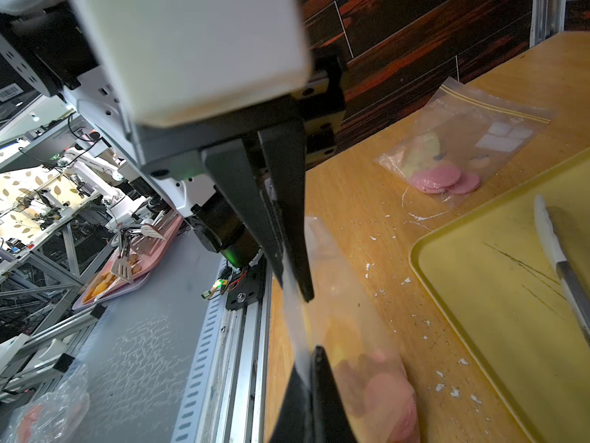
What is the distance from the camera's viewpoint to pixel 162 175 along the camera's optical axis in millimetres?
119

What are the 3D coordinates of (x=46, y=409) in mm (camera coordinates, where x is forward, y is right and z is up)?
(437, -415, -293)

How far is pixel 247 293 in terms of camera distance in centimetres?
41.6

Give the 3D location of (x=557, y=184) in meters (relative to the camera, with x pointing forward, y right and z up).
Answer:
(0.277, 0.309, 0.040)

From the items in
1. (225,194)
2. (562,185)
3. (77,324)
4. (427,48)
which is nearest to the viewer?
(225,194)

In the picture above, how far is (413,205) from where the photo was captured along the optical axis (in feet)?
1.237

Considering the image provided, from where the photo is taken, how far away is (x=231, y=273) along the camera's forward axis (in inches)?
19.22

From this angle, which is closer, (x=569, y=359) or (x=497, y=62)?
(x=569, y=359)

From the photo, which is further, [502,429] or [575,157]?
[575,157]

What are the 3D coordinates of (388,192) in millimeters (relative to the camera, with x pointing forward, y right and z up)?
(428, 164, 47)

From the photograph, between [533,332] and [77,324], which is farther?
[77,324]

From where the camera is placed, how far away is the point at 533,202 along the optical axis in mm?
278

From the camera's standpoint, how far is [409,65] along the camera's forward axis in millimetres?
587

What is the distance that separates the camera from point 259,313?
0.385 meters

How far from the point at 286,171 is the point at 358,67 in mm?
591

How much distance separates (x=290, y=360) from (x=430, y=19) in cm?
69.7

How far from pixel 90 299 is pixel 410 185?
880mm

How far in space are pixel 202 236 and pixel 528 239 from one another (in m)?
0.429

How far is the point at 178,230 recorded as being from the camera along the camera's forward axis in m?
0.805

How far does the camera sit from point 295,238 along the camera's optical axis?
124 millimetres

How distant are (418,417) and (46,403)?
598 millimetres

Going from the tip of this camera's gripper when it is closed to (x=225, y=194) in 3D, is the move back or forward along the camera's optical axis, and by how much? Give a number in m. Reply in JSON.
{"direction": "forward", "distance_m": 0.020}

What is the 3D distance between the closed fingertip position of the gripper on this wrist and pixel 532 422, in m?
0.199

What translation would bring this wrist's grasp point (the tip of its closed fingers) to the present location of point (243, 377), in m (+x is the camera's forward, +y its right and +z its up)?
(0.228, -0.071, -0.137)

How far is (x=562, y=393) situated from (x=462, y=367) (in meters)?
0.062

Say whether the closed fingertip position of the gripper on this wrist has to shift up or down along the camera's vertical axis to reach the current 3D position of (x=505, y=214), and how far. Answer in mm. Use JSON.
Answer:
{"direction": "up", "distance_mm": 58}

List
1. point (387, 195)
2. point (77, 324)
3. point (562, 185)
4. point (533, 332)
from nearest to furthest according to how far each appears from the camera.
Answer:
point (533, 332) < point (562, 185) < point (387, 195) < point (77, 324)
